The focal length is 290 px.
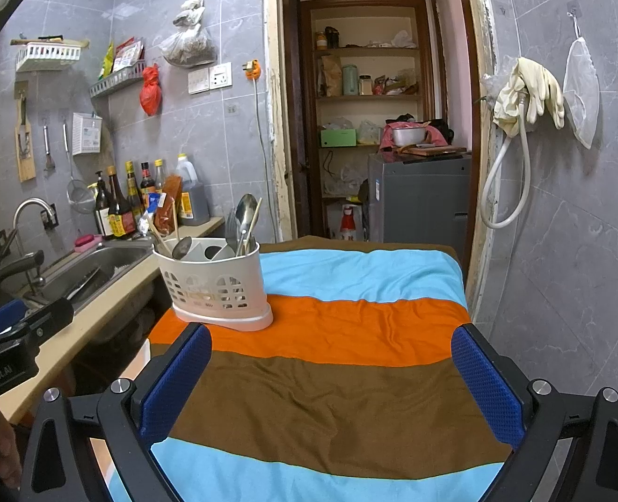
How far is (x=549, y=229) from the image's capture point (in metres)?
0.609

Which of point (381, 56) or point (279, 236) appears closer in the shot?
point (279, 236)

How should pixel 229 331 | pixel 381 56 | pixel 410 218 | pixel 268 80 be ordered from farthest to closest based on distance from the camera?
pixel 381 56, pixel 410 218, pixel 268 80, pixel 229 331

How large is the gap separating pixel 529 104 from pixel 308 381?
0.818 m

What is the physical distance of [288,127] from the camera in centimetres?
90.1

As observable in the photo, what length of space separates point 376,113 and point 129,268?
1.958 m

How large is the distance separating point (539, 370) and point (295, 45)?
184.7cm

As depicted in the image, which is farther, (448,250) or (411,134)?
(411,134)

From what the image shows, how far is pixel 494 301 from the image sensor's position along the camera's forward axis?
95.4 cm

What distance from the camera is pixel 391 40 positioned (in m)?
1.679

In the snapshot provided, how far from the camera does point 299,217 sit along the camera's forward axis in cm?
107.0

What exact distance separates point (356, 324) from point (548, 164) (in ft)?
2.365

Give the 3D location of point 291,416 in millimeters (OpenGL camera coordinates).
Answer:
(-21, -176, -270)

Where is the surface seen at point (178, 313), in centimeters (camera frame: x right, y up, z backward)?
(-22.5, -10.8, -45.3)

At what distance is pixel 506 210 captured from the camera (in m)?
0.815

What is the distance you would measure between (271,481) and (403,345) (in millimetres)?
252

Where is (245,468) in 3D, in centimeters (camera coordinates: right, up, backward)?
(-6.4, -20.6, -21.1)

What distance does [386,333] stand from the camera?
0.397 m

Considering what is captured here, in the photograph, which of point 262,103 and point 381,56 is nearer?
point 262,103

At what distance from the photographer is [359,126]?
2.015 meters

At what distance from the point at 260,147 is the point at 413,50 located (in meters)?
1.628

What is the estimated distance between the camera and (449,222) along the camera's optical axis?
1.251 metres

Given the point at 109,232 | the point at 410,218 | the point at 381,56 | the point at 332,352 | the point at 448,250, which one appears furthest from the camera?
the point at 381,56
